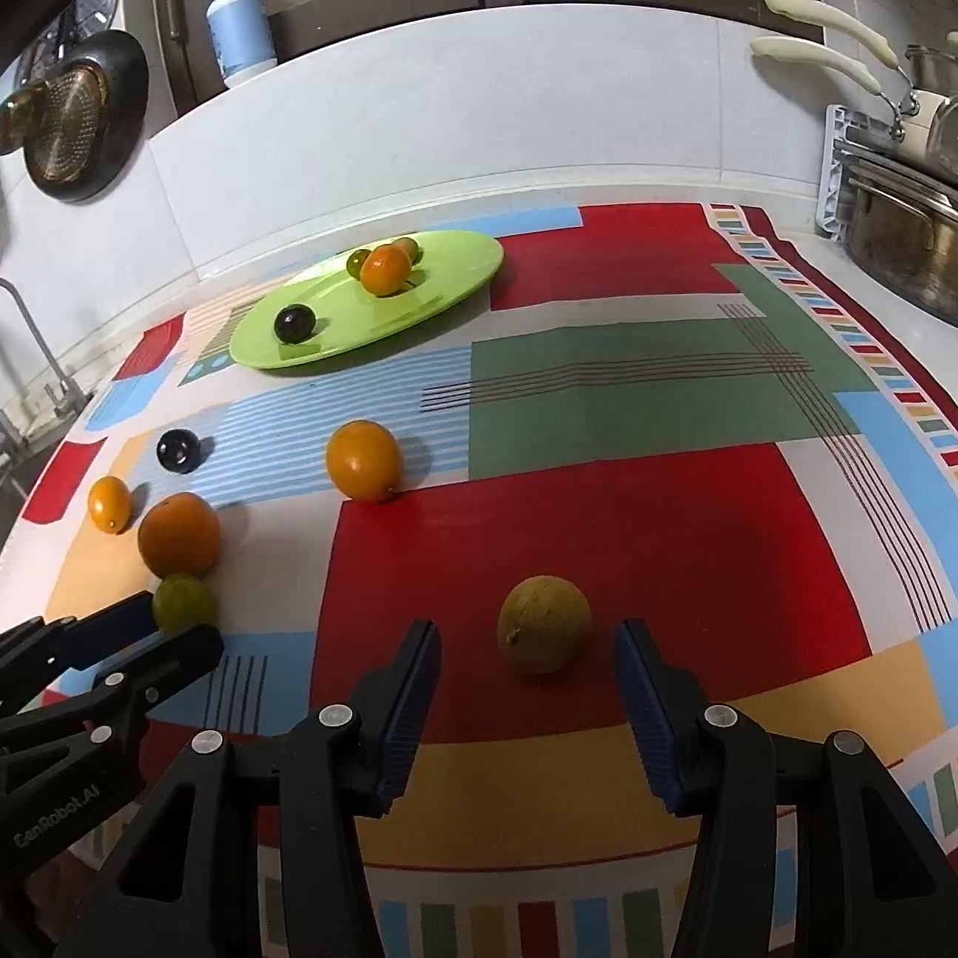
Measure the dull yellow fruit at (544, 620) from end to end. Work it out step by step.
Physical size ~ 2.7 cm
Edge pixels: (544, 575), (544, 673)
Apparent size = 673 - 575 = 98 px
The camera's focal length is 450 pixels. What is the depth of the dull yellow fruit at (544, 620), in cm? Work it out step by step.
Depth = focal length * physical size / apparent size = 450 * 2.7 / 98 = 12.4 cm
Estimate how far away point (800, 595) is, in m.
0.132
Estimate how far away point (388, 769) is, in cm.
6.7
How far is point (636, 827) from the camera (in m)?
0.096
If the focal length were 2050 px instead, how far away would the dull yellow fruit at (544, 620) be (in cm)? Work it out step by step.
Depth = focal length * physical size / apparent size = 2050 * 2.7 / 98 = 56.5 cm
